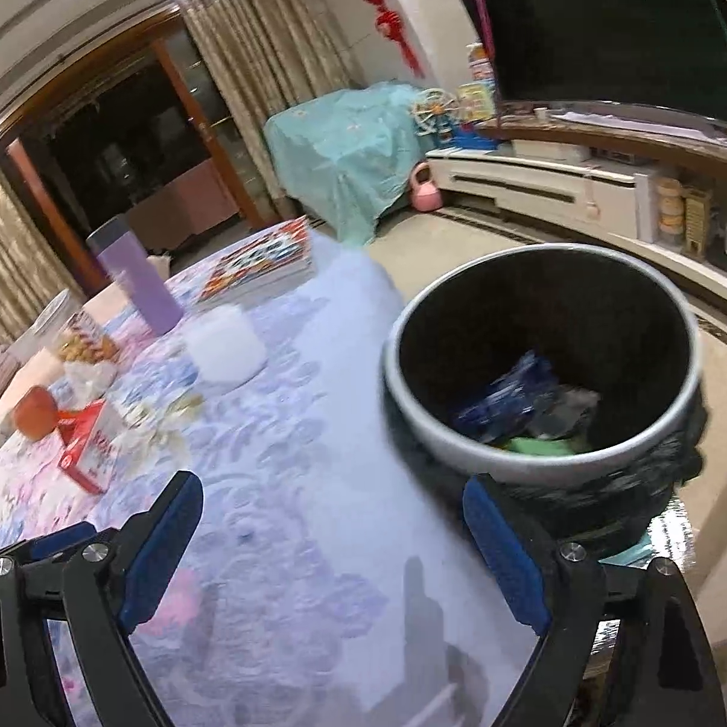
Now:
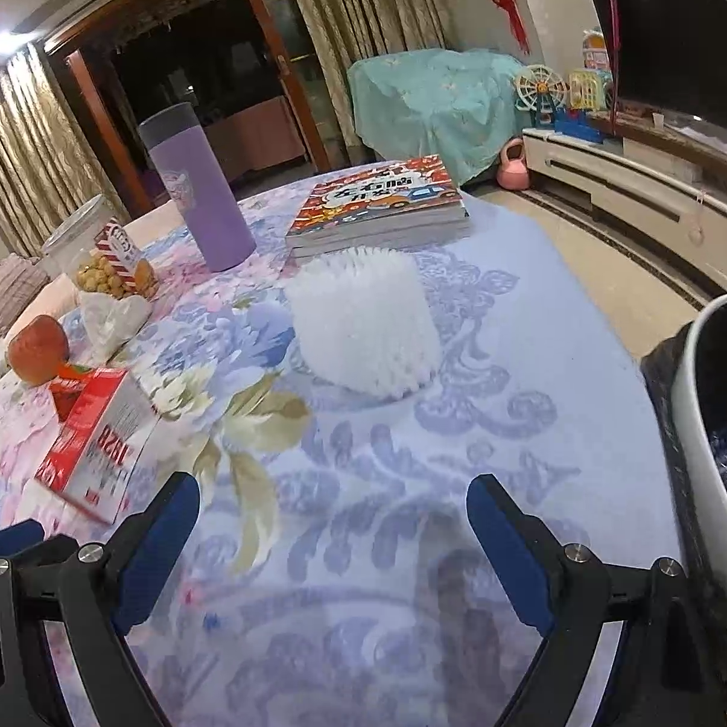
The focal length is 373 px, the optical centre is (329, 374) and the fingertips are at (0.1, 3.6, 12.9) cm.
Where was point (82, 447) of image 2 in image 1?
[85, 443]
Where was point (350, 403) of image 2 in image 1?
[223, 391]
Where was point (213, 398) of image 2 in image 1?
[158, 409]
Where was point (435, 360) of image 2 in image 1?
[263, 358]
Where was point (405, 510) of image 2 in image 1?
[242, 432]
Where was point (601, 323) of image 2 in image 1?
[374, 314]
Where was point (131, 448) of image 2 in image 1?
[114, 446]
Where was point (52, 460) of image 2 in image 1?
[66, 455]
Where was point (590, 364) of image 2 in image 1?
[351, 339]
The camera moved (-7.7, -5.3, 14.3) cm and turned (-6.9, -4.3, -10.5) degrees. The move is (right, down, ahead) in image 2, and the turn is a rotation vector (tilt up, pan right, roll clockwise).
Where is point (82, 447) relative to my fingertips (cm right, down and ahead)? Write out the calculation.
Same point in image 1: (85, 443)
Lens distortion: too large to triangulate
Estimated depth: about 16.5 cm
Right of the camera: about -13.3 cm
Down from the camera: about 3.9 cm
Offset = (right, down, depth) - fingertips = (-13.3, 3.9, 16.5) - (0.1, 3.6, 12.9) = (-13.4, 0.3, 3.6) cm
Is that point where the fingertips would close? no
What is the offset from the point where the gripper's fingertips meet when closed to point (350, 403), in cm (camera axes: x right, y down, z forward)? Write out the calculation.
Same point in image 1: (223, 391)
Lens distortion: small
Without the rotation = (223, 391) rotated by (6.9, 4.3, 10.5) degrees = (255, 330)
Parallax in x = 255 - 350 = -95 px
Pixels from centre = 255 - 329 = -74 px
Depth = (focal length * move right - pixels from centre * move ahead) / parallax = (373 * (-7.7) - (-74) * 14.3) / (-95) = (-2872.1 - (-1058.2)) / (-95) = -1813.9 / (-95) = 19.1 cm
Right of the camera = (x - centre x) * depth / focal length = (350 - 329) * 19.1 / 373 = 1.1 cm
Down from the camera = (y - centre y) * depth / focal length = (403 - 374) * 19.1 / 373 = 1.5 cm
Offset = (right, down, depth) - fingertips = (1.1, 1.5, 19.1) - (0.1, 3.6, 12.9) = (1.0, -2.1, 6.2) cm
Is that point where the fingertips would close? no
